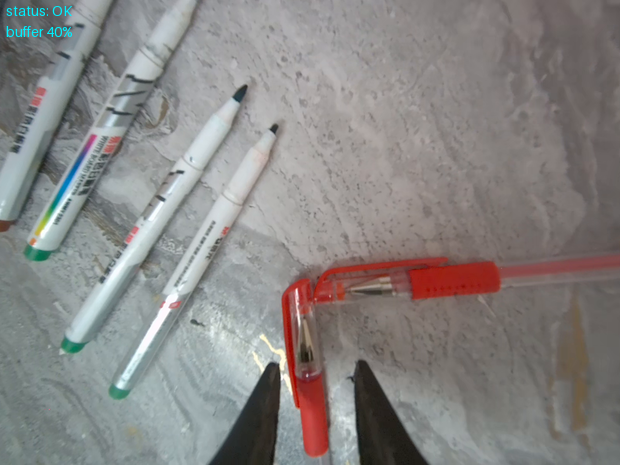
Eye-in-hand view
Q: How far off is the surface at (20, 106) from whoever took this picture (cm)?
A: 12.4 cm.
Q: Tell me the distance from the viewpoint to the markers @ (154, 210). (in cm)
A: 10.6 cm.
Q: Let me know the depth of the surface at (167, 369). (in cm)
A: 12.3 cm.
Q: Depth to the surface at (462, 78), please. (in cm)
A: 9.2 cm.
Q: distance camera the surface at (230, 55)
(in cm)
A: 10.5 cm.
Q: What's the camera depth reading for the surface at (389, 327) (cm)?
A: 10.5 cm.
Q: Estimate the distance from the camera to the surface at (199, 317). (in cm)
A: 11.8 cm.
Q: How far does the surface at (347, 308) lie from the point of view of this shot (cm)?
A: 10.7 cm.
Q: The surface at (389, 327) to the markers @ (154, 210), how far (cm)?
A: 10.4 cm.
